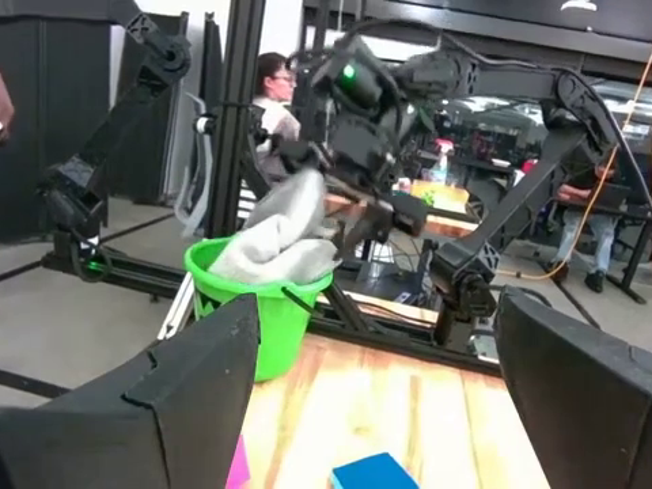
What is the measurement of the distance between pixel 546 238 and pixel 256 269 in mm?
4478

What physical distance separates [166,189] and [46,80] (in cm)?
134.8

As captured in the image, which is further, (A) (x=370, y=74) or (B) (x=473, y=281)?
(B) (x=473, y=281)

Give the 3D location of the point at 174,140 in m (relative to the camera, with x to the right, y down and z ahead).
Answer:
(-1.280, -0.882, 3.774)

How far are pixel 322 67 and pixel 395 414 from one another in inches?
15.68

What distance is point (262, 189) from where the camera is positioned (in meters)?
0.611

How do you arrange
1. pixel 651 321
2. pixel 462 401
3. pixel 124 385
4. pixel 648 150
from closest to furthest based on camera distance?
1. pixel 124 385
2. pixel 462 401
3. pixel 651 321
4. pixel 648 150

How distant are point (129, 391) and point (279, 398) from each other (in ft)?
1.503

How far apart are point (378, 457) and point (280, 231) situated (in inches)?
9.44

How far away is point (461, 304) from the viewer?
1.946ft

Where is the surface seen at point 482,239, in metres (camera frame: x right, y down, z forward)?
(0.213, -0.007, 0.590)

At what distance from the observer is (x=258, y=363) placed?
1.612ft

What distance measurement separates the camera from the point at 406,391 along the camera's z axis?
54.5 centimetres

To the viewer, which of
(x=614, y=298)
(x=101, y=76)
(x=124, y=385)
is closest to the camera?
(x=124, y=385)

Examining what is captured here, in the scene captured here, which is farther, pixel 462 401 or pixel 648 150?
pixel 648 150

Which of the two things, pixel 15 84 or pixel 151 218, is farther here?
pixel 151 218

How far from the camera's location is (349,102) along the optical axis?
49.2cm

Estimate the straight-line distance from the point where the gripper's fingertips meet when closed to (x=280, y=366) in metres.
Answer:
0.424

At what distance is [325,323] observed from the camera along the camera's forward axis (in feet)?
2.125

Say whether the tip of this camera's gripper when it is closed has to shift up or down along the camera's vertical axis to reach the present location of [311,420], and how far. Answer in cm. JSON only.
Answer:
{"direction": "down", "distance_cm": 16.8}

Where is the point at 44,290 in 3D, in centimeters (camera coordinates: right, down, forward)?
(-152.1, 24.6, 242.6)

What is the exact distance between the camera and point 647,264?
4.150m

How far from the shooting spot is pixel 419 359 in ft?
2.048

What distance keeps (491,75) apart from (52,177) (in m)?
0.637

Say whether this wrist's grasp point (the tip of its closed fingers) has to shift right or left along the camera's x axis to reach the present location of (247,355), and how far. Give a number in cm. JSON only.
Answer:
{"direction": "left", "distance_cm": 3.2}

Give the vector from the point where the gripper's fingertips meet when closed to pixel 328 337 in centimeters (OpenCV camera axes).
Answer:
(-1.1, 11.8, 53.7)

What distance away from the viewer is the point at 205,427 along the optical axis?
0.247ft
